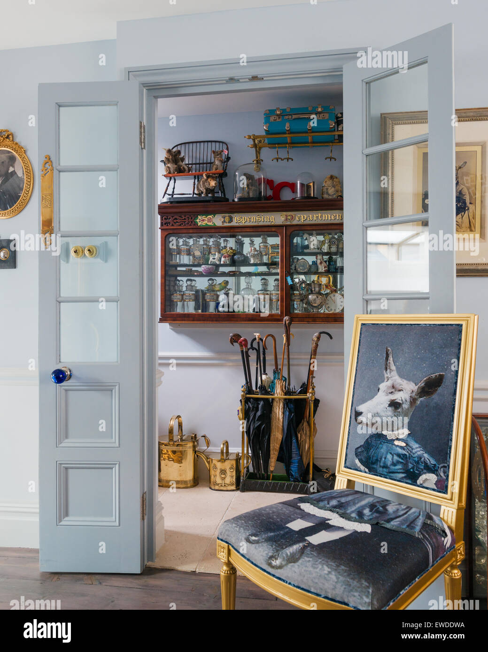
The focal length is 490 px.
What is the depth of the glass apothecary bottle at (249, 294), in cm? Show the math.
Endpoints: (250, 276), (245, 312)
Physical size: about 27.0 cm
Apparent size = sqrt((250 - 245)^2 + (312 - 276)^2) = 36 px
Distance from the camera = focal length * physical size / apparent size = 490 * 27.0 / 36 = 367.5 cm
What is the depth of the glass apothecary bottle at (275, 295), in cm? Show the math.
Endpoints: (275, 278), (274, 313)
Physical size: about 25.5 cm
Apparent size = sqrt((275 - 274)^2 + (313 - 278)^2) = 35 px
Distance from the camera = focal length * physical size / apparent size = 490 * 25.5 / 35 = 357.0 cm
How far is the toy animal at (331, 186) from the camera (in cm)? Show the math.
Endpoints: (331, 174), (331, 199)
Physical size: about 17.7 cm
Apparent size = 199 - 174 = 25 px
Distance from the camera = focal length * physical size / apparent size = 490 * 17.7 / 25 = 346.9 cm
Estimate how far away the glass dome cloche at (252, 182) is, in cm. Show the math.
Endpoints: (250, 163), (250, 201)
Physical size: about 28.3 cm
Apparent size = 201 - 163 = 38 px
Distance from the camera = focal length * physical size / apparent size = 490 * 28.3 / 38 = 364.9 cm
